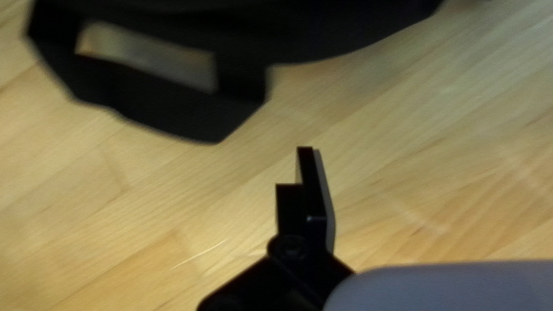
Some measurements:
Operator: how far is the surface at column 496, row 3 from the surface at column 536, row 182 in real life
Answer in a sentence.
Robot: It's about 0.081 m.
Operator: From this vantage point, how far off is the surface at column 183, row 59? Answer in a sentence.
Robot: That's 0.224 m.
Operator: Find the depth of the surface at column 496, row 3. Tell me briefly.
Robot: Depth: 0.205 m.
